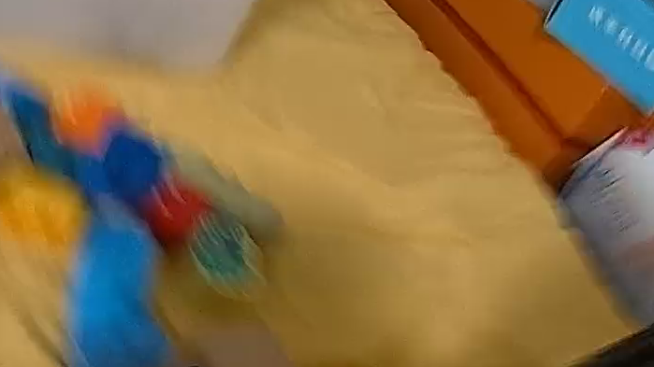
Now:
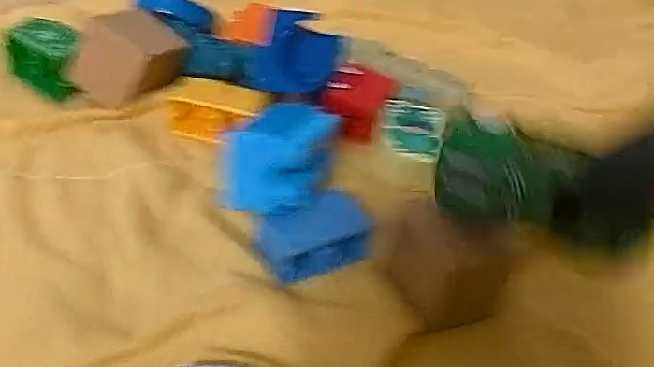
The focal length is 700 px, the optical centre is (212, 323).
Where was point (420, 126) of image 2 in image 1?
[229, 247]
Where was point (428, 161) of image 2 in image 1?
[232, 282]
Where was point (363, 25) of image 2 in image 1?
[189, 125]
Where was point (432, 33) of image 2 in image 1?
[255, 138]
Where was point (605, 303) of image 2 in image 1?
out of view
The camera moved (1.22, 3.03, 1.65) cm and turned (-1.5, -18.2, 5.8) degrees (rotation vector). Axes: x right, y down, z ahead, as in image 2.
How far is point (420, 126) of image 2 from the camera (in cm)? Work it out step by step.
In image 1: (229, 247)
Lens distortion: too large to triangulate
Depth: about 23.9 cm
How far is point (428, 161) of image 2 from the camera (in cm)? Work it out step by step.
In image 1: (232, 282)
Lens distortion: too large to triangulate
Depth: about 23.0 cm
